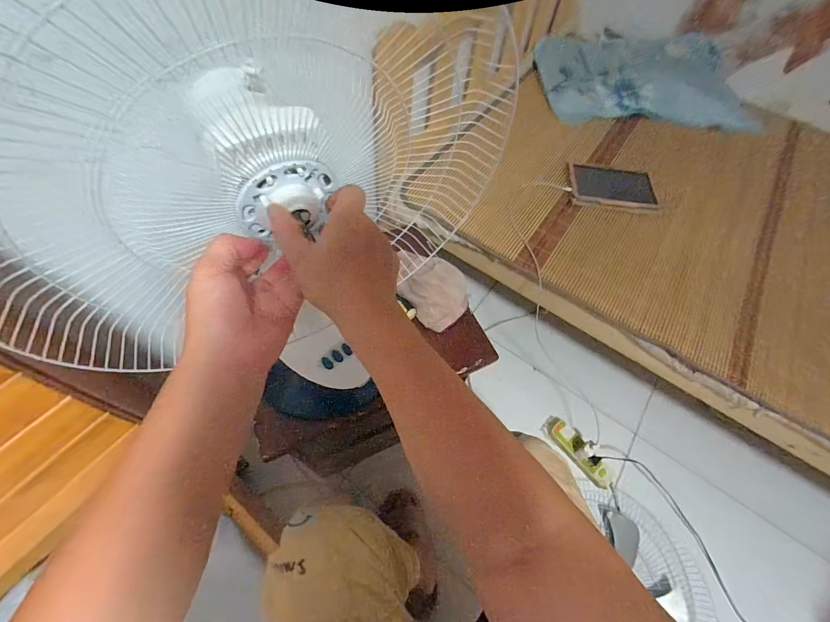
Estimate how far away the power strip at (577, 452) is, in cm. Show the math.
Opposite edges: (549, 417), (611, 482)
True span ≈ 24.3 cm
Span in pixels = sqrt((611 - 549)^2 + (482 - 417)^2) = 90 px
Focal length ≈ 360 px
Depth = focal length * true span / span in pixels = 360 * 24.3 / 90 = 97.2 cm
